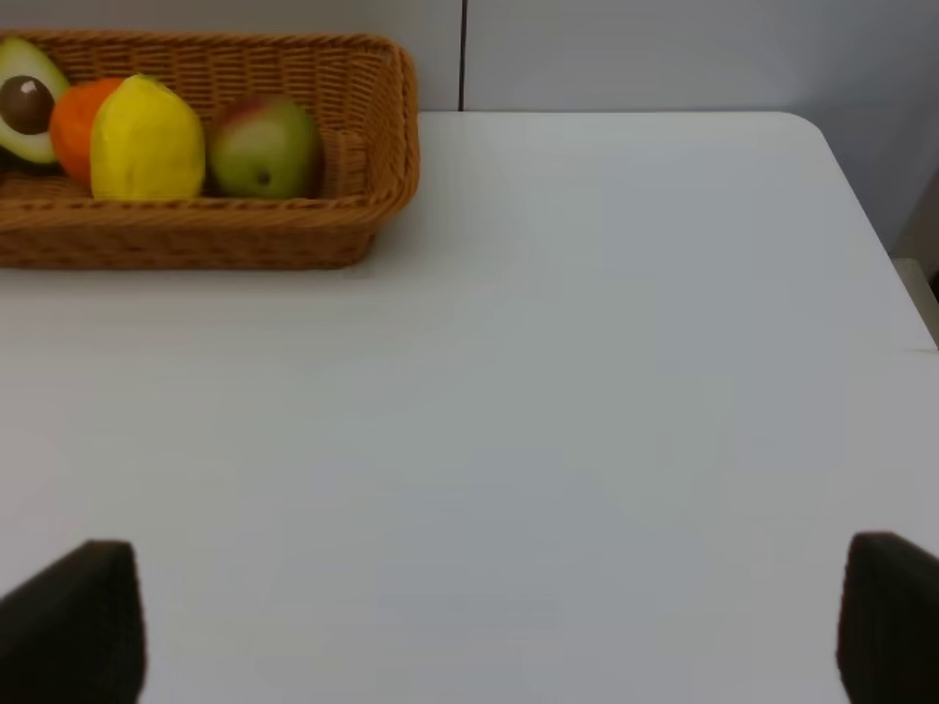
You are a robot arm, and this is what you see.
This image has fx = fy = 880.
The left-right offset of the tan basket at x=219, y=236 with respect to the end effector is fifteen centimetres left.
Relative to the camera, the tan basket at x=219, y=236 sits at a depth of fifty-two centimetres.
